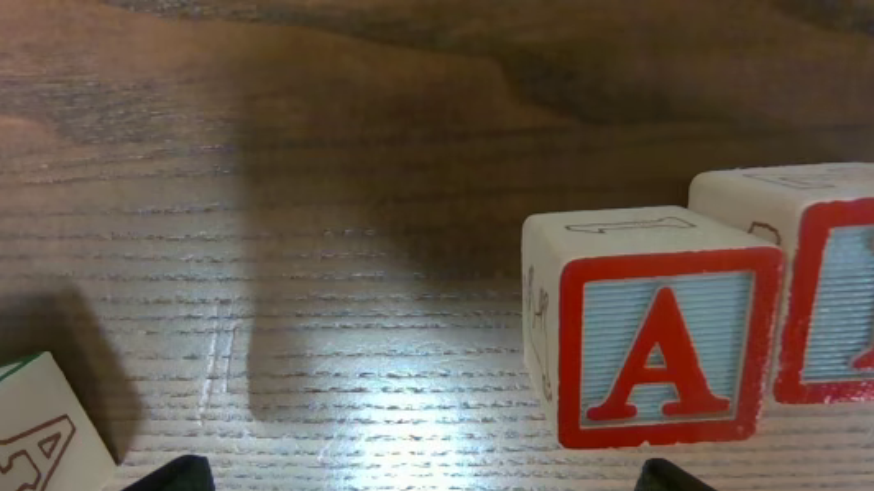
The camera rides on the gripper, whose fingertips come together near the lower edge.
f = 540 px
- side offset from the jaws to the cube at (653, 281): right 1.2 in
